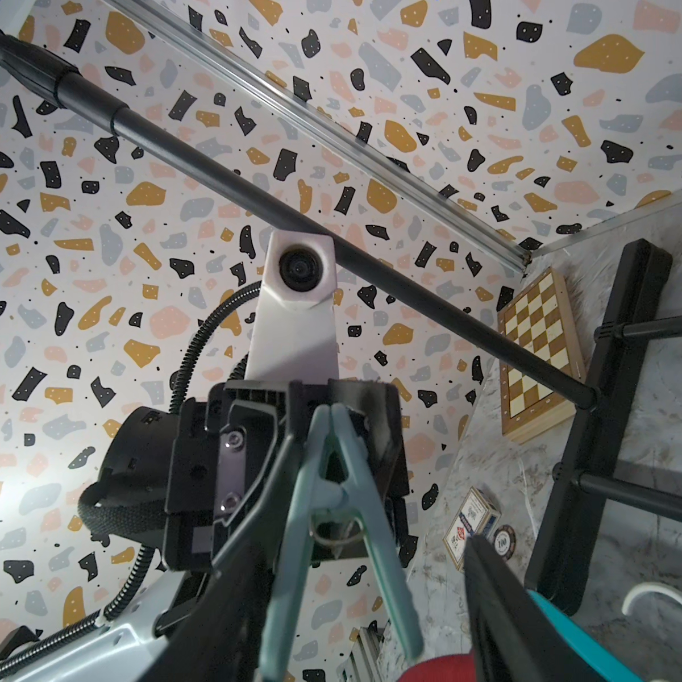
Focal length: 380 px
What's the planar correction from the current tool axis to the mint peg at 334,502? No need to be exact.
0.01 m left and 0.01 m up.
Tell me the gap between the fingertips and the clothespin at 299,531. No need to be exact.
I'd put it at 0.02 m.
